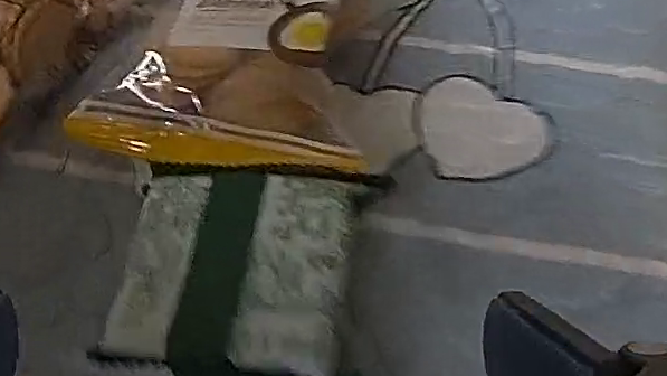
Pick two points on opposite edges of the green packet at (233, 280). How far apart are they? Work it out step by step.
True size ≈ 4.6 cm
Endpoints: (125, 272), (347, 290)
Size in the image = sqrt((347 - 125)^2 + (290 - 272)^2) = 223 px
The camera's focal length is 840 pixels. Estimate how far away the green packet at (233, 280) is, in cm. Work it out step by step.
Depth = focal length * true size / size in the image = 840 * 4.6 / 223 = 17.3 cm
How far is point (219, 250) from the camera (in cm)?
16.6
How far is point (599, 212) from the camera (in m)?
0.183
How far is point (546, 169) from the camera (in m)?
0.194
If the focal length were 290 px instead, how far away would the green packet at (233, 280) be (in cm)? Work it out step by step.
Depth = focal length * true size / size in the image = 290 * 4.6 / 223 = 6.0 cm
